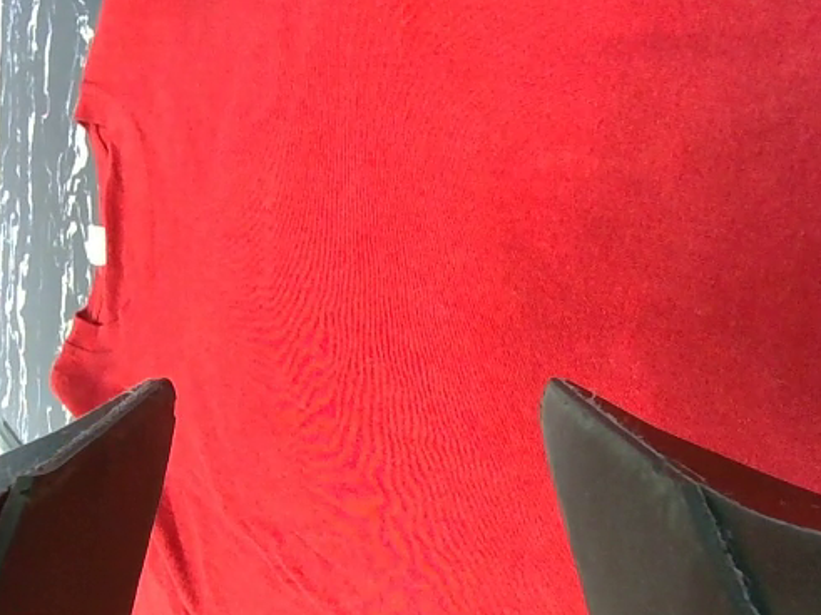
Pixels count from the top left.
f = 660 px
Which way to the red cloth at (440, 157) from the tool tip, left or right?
Right.
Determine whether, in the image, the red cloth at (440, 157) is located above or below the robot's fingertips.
Above.
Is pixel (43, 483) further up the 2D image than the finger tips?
No.
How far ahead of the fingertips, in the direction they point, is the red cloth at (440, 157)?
0.108 meters.
